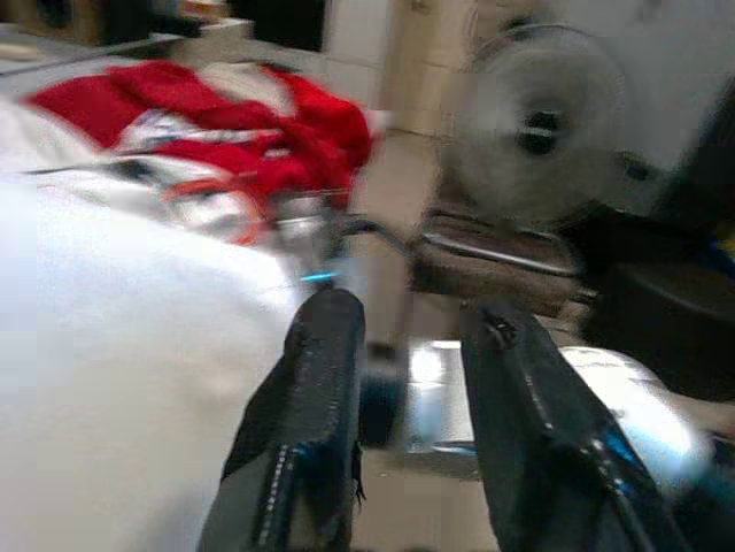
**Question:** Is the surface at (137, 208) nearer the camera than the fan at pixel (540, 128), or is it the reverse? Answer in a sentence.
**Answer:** I'd say the surface at (137, 208).

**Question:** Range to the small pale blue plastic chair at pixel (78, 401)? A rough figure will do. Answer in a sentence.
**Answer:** I can't answer that: there isn't a small pale blue plastic chair in the photo.

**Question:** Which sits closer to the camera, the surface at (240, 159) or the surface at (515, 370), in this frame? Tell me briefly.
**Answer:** Looks like the surface at (515, 370).

